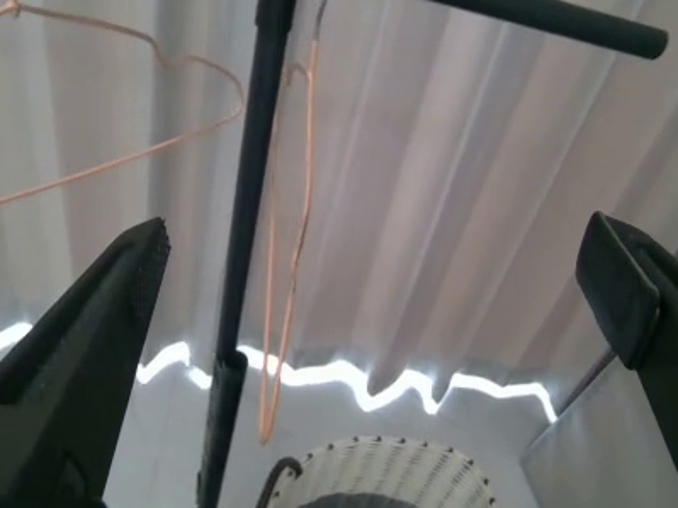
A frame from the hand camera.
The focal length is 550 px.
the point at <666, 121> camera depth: 108.0 centimetres
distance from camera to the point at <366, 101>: 103.9 centimetres
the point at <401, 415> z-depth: 146.3 centimetres
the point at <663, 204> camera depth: 118.7 centimetres
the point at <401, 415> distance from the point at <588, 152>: 80.1 centimetres
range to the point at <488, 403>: 155.4 centimetres
